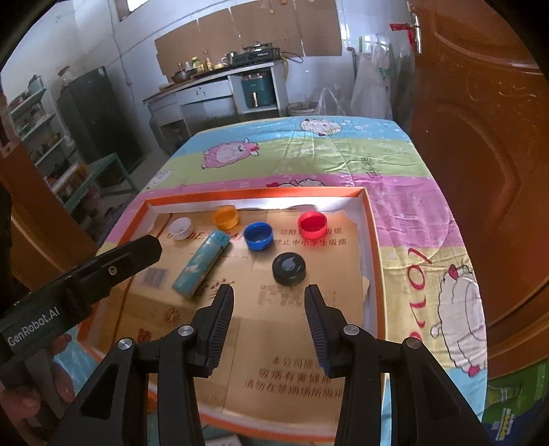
Input: Tell me the distance between the camera and the point at (367, 211). Report lengths in inches. Round it.
Output: Roughly 8 inches.
Input: Where along the depth axis is the point at (255, 144), counting from the camera? Report lengths in inches. Round it.
Output: That's 15 inches.
Input: The point at (291, 224) or the point at (375, 88), farther from camera?
Output: I'd go with the point at (375, 88).
Input: Checking: how far is the point at (199, 149) from the point at (375, 88)? Report lengths in inches. Round it.
Output: About 43 inches, straight-line.
Input: Which is further off, the point at (199, 149) or the point at (126, 136)?
Output: The point at (126, 136) is the farther one.
